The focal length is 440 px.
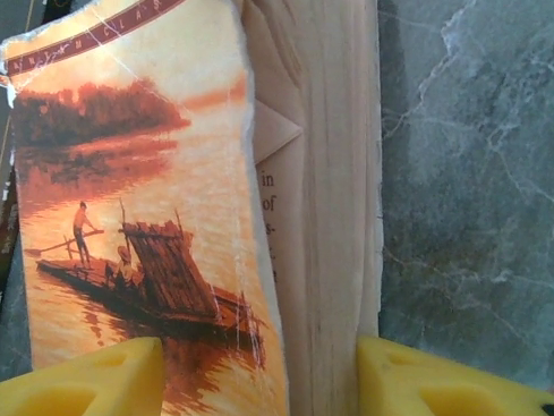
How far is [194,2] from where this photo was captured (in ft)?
0.233

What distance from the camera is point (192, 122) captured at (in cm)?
7.6

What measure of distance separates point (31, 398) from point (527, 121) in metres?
0.099

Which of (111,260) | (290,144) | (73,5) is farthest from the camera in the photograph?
(73,5)

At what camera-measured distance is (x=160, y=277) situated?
90mm

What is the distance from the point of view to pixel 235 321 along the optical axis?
8.1cm

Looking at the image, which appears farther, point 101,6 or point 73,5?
point 73,5

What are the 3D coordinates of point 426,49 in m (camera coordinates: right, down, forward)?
(0.031, -0.033, 0.091)

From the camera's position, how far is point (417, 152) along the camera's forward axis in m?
0.096

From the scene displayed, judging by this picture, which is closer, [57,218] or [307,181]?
[307,181]

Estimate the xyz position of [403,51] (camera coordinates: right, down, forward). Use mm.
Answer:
(27, -33, 93)

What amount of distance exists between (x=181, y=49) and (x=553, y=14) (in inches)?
2.64

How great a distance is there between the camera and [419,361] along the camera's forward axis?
0.263ft

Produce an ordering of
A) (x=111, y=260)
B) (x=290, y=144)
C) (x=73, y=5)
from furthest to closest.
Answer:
(x=73, y=5) > (x=111, y=260) > (x=290, y=144)

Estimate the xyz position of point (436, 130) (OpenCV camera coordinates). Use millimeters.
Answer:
(33, -16, 94)

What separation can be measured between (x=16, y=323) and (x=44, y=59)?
137mm

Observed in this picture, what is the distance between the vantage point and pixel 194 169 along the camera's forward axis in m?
0.078

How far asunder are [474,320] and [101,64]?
0.095 m

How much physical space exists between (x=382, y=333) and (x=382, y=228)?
2.7cm

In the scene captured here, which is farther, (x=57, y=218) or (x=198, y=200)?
(x=57, y=218)

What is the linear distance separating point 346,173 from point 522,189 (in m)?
0.036

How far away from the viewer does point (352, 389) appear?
0.086 m

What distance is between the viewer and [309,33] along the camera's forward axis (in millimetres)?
75
